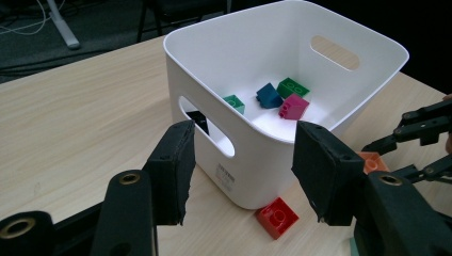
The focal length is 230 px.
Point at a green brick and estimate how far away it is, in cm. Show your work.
Location: (289, 88)
Edges: (279, 83), (302, 97)
Apparent size = √((302 - 279)² + (97 - 83)²) = 27 px
Actual size ≈ 4.5 cm
Distance = focal length × actual size / apparent size = 230 × 4.5 / 27 = 38.3 cm
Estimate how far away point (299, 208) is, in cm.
28.6
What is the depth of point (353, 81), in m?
0.347
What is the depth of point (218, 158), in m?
0.235
